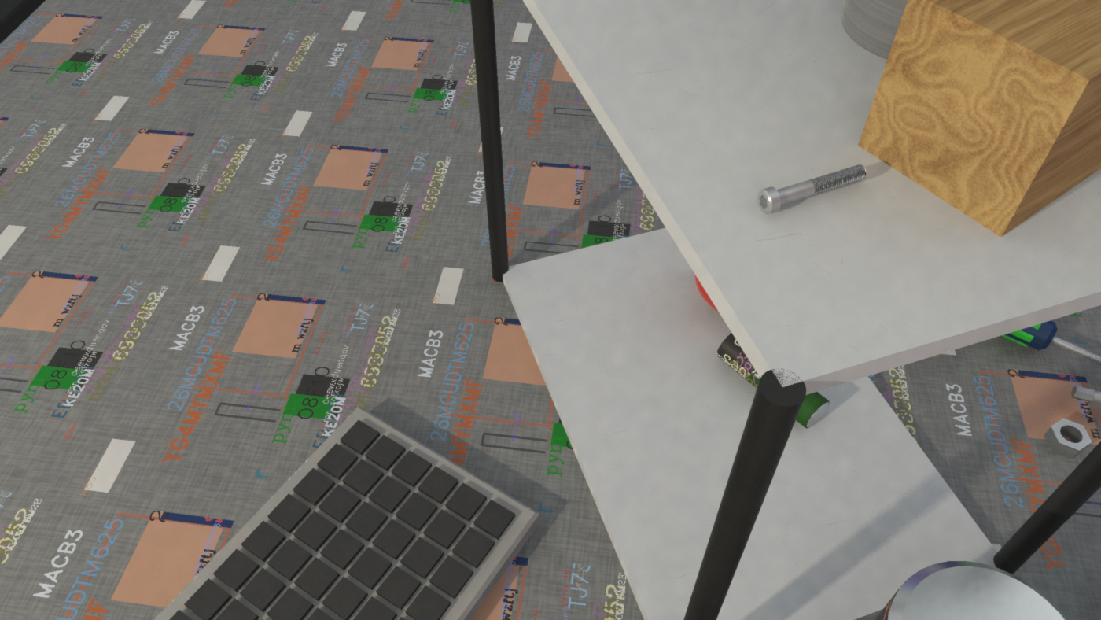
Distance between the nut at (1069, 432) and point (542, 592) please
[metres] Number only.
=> 0.327
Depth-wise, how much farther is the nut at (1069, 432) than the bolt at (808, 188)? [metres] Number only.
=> 0.239
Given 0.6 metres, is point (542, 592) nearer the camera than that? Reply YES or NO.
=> YES.
